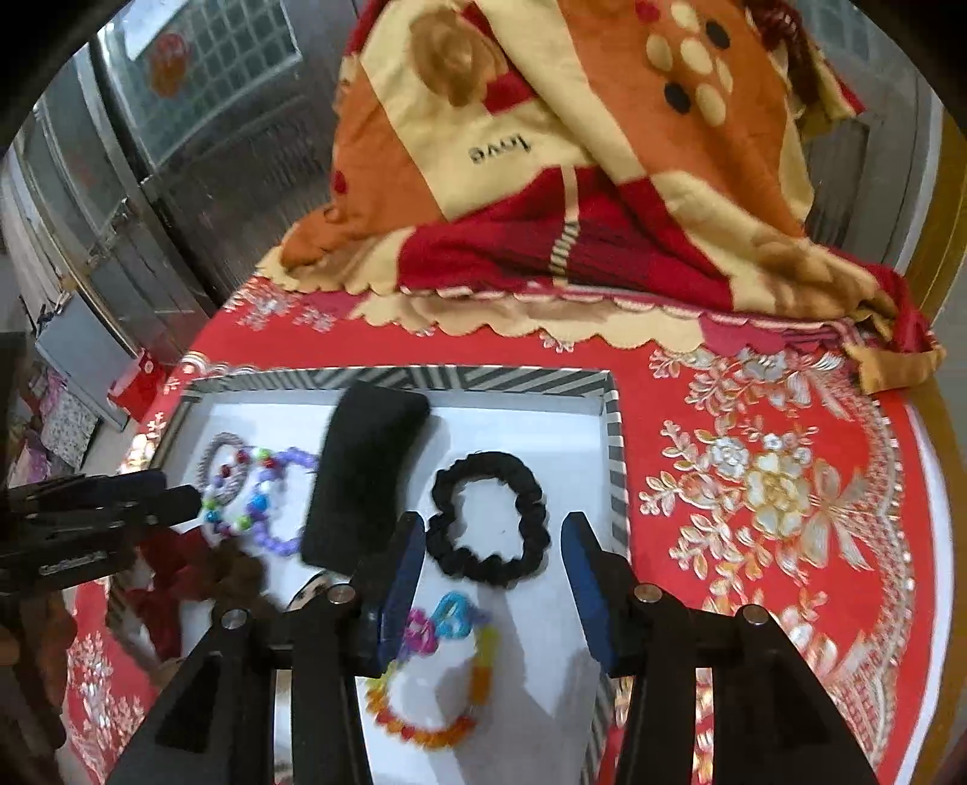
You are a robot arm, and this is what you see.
(1) Tell me if the black scrunchie would slide into a 0.04 metres opening without touching the sides. (Y/N)
Solution: N
(2) Depth to the black scrunchie, please. Answer in m.
Solution: 0.165
